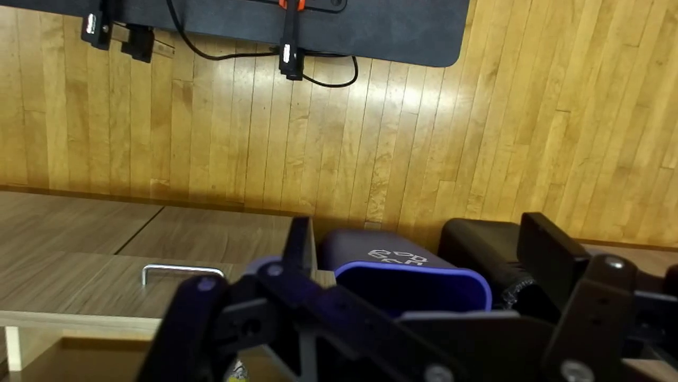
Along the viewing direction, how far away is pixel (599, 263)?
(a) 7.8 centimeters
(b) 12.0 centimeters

b

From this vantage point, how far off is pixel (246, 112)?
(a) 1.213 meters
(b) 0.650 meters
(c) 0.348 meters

a

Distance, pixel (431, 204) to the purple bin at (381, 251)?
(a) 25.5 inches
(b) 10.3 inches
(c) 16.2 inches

c

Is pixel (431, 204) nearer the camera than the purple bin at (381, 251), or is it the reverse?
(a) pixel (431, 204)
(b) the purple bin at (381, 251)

b

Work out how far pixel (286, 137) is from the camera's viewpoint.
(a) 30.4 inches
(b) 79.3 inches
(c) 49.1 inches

c

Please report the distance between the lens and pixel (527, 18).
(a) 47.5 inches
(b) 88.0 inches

a

